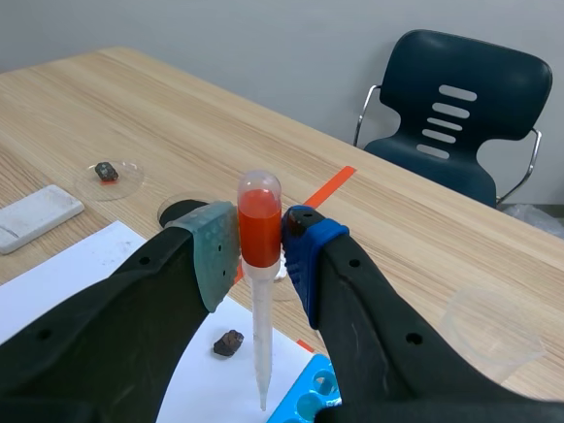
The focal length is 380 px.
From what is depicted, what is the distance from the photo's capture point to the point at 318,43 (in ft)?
3.729

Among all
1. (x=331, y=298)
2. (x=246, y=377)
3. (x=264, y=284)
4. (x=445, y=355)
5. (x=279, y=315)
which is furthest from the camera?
(x=279, y=315)

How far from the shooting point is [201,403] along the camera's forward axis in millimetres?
339

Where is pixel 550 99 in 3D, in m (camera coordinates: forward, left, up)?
(1.273, -0.938, 0.392)

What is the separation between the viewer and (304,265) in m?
0.102

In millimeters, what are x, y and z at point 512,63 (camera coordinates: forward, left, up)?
(1000, -628, 405)

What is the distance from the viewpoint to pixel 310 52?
1.156 m

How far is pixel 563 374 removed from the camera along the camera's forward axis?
39.5 centimetres

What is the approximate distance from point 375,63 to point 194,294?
1.225 metres

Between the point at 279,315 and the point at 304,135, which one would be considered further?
the point at 304,135

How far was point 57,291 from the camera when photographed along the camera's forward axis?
1.339ft

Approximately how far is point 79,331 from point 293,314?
1.208 ft

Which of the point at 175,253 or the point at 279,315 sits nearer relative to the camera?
the point at 175,253

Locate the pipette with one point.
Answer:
[263, 348]

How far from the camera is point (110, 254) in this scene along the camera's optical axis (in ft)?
1.484

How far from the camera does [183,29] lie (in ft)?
3.613

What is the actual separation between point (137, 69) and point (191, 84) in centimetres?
13.4

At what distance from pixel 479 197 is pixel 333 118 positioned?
1.763 ft
